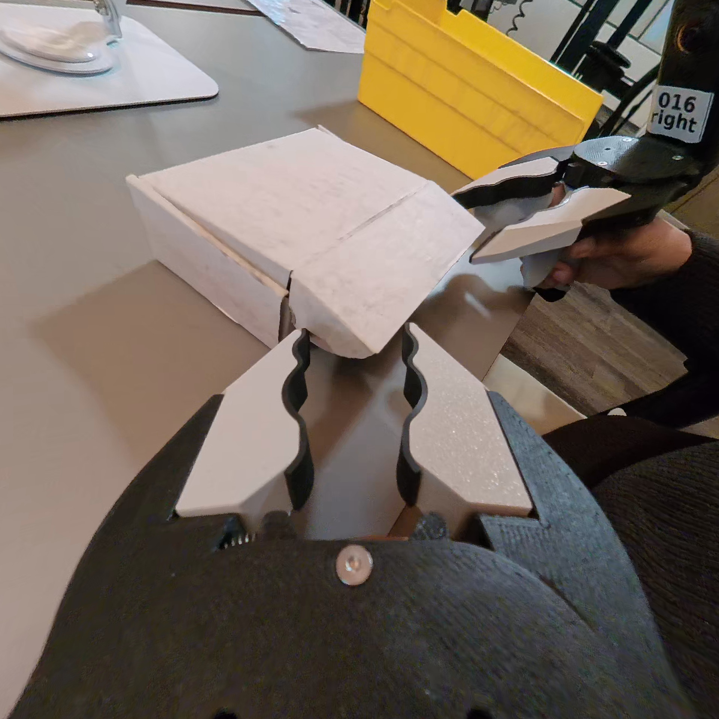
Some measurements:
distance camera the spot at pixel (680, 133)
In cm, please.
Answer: ~19.8 cm.
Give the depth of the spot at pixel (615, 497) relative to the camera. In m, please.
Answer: ~0.205 m.
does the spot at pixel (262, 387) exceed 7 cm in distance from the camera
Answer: Yes.
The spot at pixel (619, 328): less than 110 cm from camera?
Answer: No.
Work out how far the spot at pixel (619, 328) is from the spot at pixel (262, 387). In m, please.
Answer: ~2.267 m.
